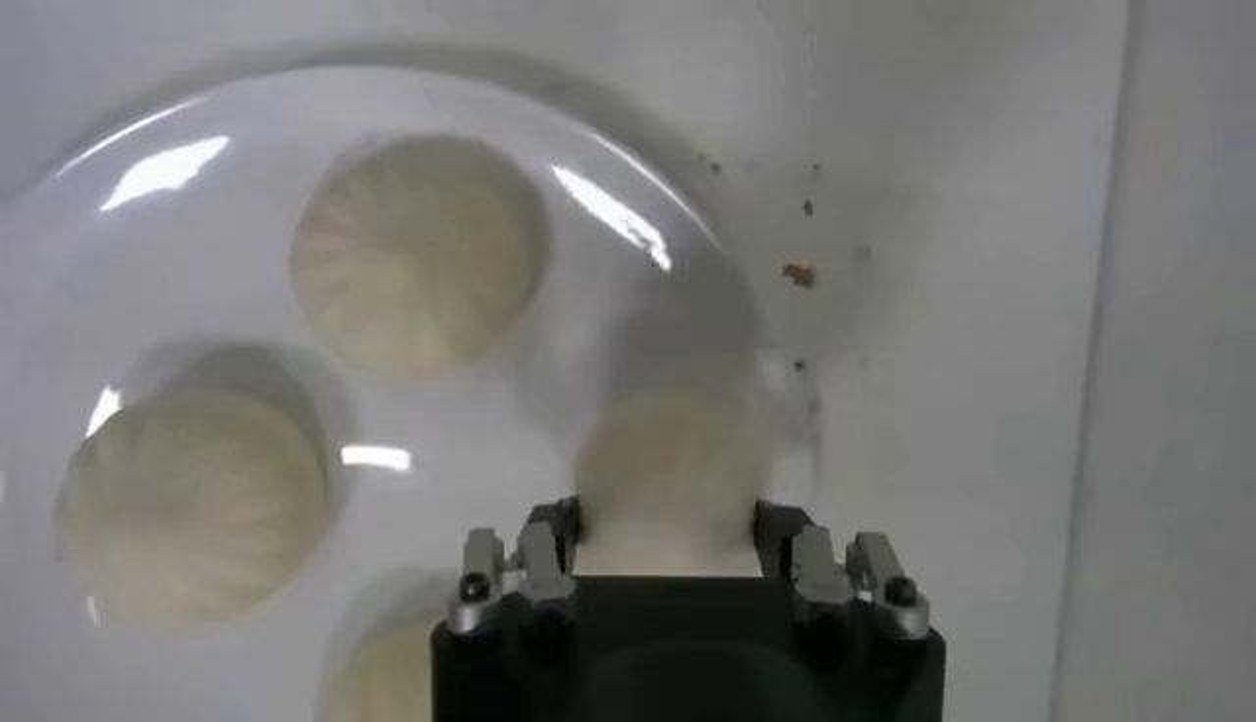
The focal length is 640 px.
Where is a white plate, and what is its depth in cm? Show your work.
Pixel: (146, 295)
Opposite edges: (133, 124), (438, 599)
Apparent size = sqrt((438 - 133)^2 + (599 - 124)^2) = 564 px
True size ≈ 19.9 cm
Distance = focal length * true size / apparent size = 640 * 19.9 / 564 = 22.6 cm
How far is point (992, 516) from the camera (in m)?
0.303
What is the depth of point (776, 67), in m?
0.274
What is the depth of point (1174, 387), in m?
0.317
